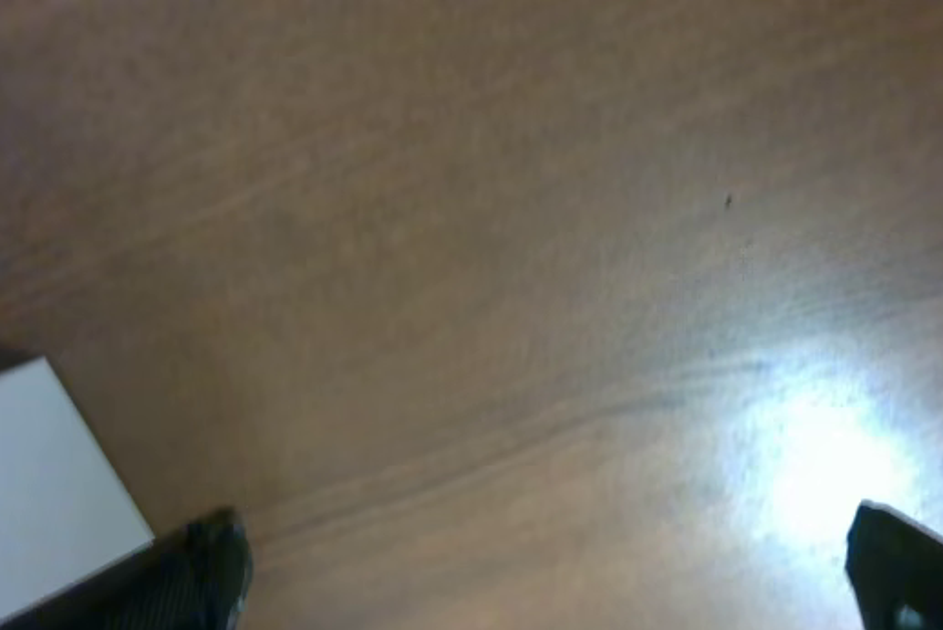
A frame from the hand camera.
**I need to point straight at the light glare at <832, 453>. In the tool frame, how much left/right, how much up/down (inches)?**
Right by 6.5 in; down by 5.2 in

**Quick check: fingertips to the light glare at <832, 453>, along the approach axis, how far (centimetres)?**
19.9 cm

